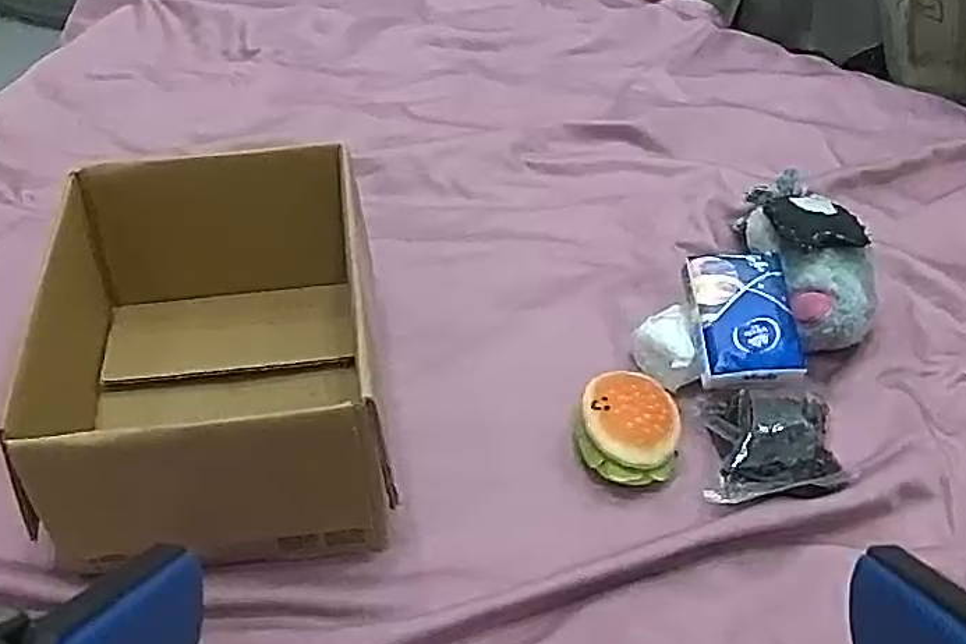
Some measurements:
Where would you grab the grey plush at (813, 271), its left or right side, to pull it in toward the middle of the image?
left

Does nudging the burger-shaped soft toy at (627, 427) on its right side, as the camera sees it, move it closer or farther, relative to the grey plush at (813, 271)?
farther

